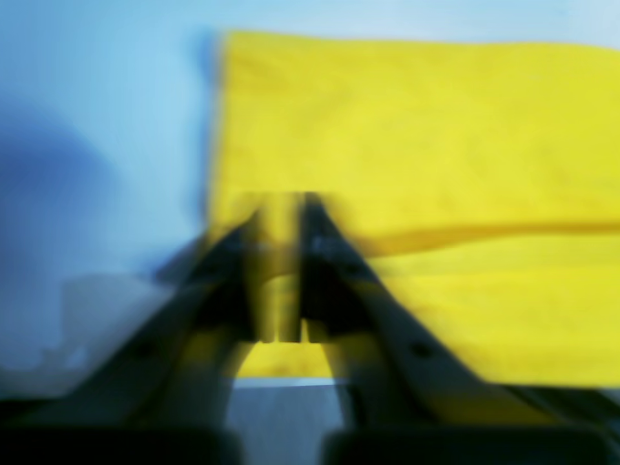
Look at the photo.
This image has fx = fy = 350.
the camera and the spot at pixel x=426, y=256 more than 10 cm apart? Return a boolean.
true

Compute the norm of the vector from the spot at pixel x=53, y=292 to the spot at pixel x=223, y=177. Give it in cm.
12.3 cm

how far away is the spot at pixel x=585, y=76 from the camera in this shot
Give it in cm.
22.0 cm

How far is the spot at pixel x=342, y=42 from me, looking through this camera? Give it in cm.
20.3 cm

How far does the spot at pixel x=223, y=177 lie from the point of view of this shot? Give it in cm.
20.0 cm

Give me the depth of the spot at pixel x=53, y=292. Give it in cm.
19.9 cm

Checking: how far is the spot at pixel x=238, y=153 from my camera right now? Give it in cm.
19.9 cm

